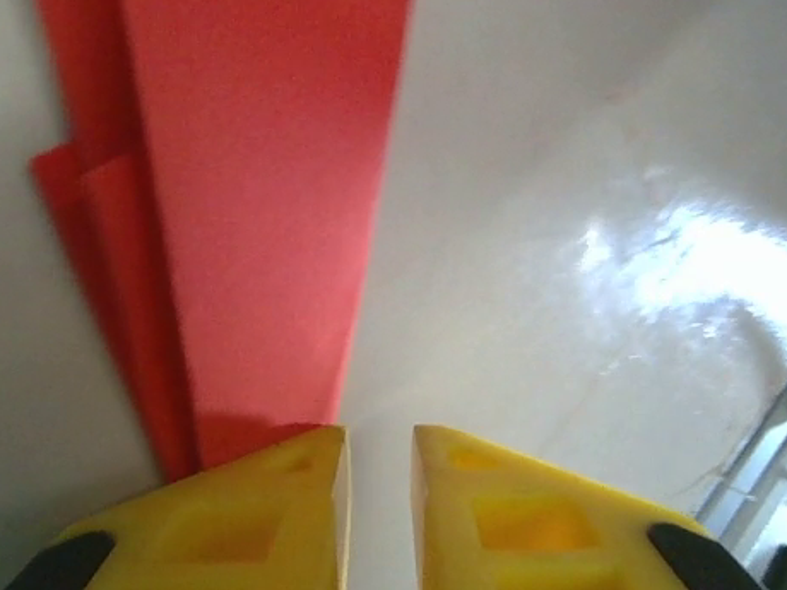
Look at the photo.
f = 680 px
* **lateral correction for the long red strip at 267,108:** left
